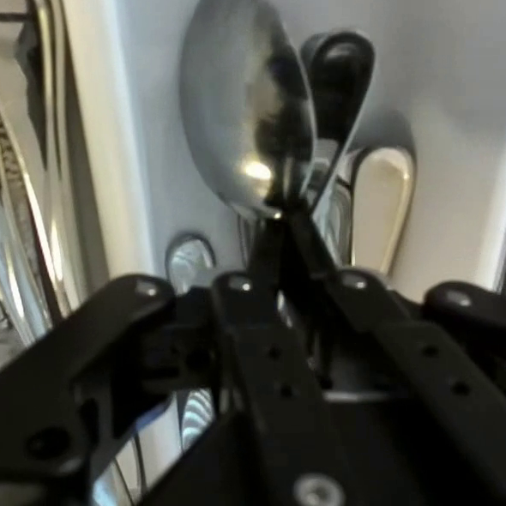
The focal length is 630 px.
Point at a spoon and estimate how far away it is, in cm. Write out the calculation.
Location: (245, 99)
Opposite edges: (181, 108), (307, 83)
Apparent size = sqrt((307 - 181)**2 + (108 - 83)**2) = 128 px
Real size ~ 3.2 cm
Distance from the camera = focal length * real size / apparent size = 630 * 3.2 / 128 = 15.8 cm
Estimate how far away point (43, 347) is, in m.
0.106
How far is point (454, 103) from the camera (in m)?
0.171
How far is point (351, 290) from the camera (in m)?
0.126
